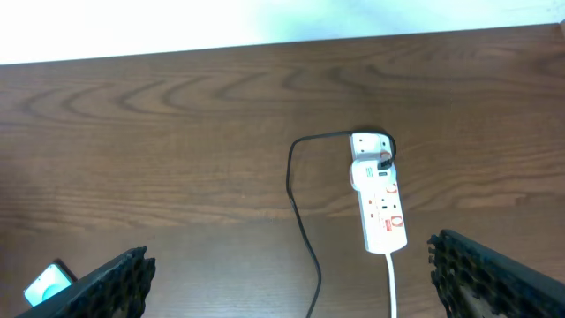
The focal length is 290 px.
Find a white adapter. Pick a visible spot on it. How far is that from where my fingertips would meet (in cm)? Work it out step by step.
Where the fingertips would meet: pixel (279, 263), depth ≈ 9.5 cm
White adapter: pixel (373, 177), depth ≈ 45.3 cm
Forward = object depth - fingertip depth = 45.3 - 9.5 = 35.8 cm
Right of the fingertips ≈ 14.9 cm
Down from the fingertips ≈ -0.3 cm
Straight-line distance = sqrt(forward^2 + right^2 + down^2) = sqrt(35.8^2 + 14.9^2 + (-0.3)^2) = 38.8 cm
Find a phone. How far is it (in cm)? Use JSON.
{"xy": [54, 281], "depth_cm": 48.4}
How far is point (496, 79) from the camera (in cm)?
55.5
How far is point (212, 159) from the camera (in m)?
0.534
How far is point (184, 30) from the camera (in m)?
0.539
